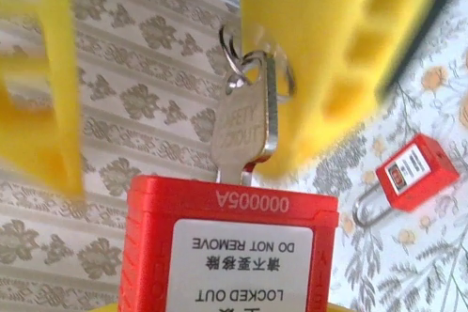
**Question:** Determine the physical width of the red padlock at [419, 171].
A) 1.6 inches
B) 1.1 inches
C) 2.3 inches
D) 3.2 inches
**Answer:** A

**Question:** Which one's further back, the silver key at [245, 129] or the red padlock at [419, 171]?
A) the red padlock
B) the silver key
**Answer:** A

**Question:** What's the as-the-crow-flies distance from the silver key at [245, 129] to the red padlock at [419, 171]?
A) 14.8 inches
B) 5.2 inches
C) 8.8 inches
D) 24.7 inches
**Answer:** C

